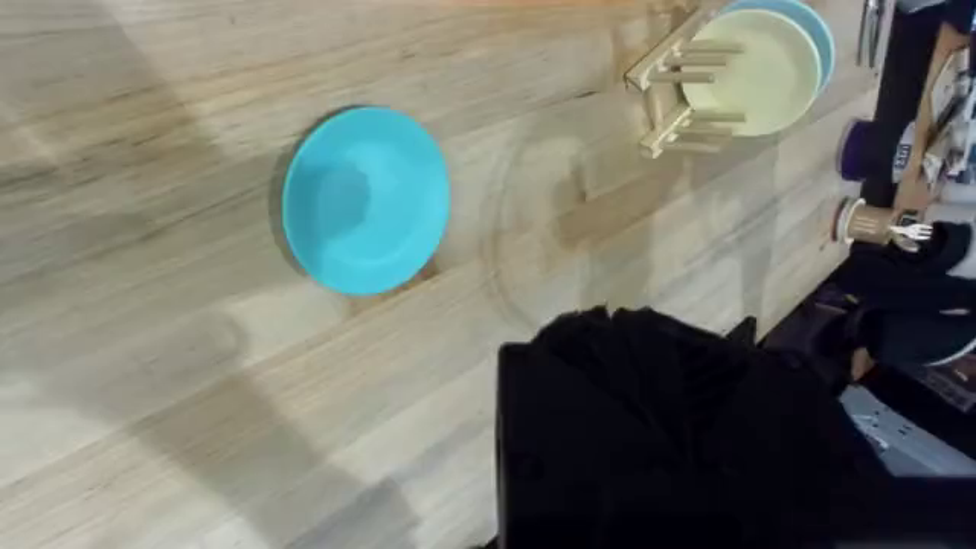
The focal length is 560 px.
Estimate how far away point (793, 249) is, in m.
0.852
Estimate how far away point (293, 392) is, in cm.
34.9
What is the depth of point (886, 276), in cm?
157.5
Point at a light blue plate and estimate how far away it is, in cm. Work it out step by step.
Position in the image: (368, 189)
Edge pixels: (366, 107), (366, 293)
Size in pixels = 293 − 107 = 186 px
Real size ≈ 11.3 cm
Depth = focal length × real size / size in pixels = 560 × 11.3 / 186 = 34.0 cm
